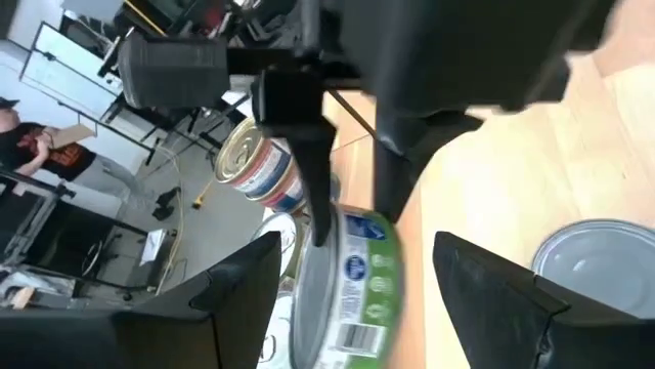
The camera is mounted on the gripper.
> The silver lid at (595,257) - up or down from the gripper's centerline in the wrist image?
down
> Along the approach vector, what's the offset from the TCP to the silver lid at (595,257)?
9.7 cm
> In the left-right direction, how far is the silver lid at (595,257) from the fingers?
right 16.9 cm
